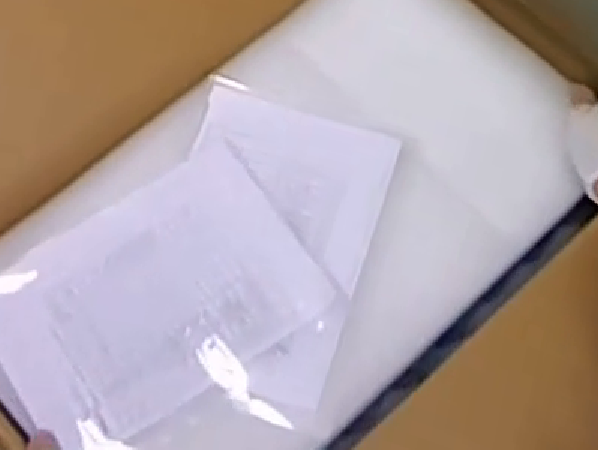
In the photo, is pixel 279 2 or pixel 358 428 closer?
pixel 358 428

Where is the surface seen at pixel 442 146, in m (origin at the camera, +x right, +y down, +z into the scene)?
(0.106, -0.058, 0.730)

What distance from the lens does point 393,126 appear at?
737 millimetres

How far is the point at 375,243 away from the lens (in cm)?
70.3

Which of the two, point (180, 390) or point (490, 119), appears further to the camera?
point (490, 119)

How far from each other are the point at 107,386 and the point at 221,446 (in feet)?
0.278

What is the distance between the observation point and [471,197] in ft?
2.360

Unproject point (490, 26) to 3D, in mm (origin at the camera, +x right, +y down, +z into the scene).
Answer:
(152, -157, 782)

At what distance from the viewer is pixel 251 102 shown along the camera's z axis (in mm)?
744

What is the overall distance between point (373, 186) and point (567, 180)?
138mm

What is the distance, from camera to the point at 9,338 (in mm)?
677

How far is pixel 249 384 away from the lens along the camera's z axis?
66.8 centimetres

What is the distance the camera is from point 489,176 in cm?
72.0

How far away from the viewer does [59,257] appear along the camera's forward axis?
70.8cm

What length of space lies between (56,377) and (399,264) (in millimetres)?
244

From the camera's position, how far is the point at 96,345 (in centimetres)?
67.6

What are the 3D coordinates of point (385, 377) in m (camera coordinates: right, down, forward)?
(0.058, 0.102, 0.673)

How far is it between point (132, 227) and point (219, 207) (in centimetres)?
6.4

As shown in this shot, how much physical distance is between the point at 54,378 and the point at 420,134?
0.310 metres
